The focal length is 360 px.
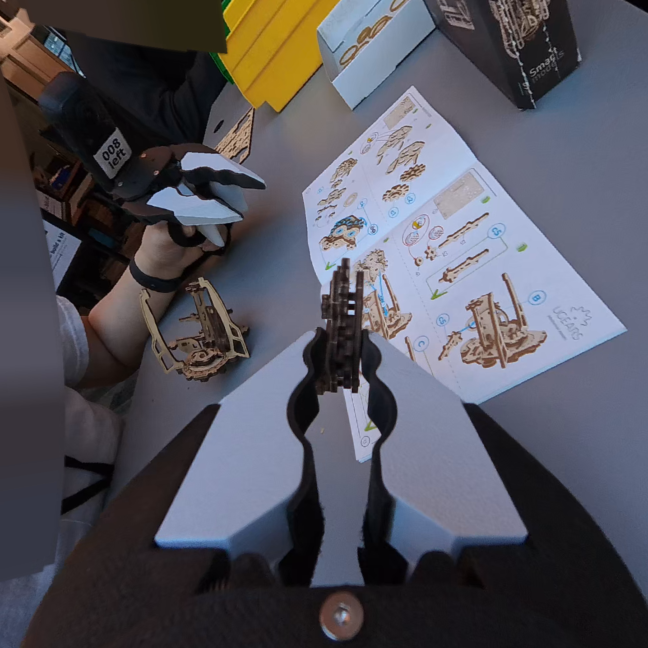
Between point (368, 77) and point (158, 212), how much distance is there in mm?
247

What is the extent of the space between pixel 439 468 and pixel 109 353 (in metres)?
0.591

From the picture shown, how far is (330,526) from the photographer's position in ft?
0.630

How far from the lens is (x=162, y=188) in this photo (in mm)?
392

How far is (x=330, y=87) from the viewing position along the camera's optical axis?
1.614ft

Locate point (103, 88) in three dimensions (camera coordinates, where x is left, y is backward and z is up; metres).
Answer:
(0.542, -1.019, 0.572)

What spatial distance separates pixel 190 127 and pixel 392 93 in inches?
34.05

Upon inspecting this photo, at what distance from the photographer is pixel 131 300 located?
52.3 centimetres

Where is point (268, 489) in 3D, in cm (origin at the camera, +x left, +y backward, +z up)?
(1.1, -7.0, -3.3)

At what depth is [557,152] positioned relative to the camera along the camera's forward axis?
207 mm

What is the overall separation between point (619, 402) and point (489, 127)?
0.664ft

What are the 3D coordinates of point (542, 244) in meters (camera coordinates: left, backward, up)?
(-0.113, -0.185, 0.039)

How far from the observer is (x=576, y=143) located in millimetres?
201

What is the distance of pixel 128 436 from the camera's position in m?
0.443

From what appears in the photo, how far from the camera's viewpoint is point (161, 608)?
5.2 cm

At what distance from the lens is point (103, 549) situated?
0.061 meters

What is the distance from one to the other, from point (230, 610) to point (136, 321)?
21.73 inches
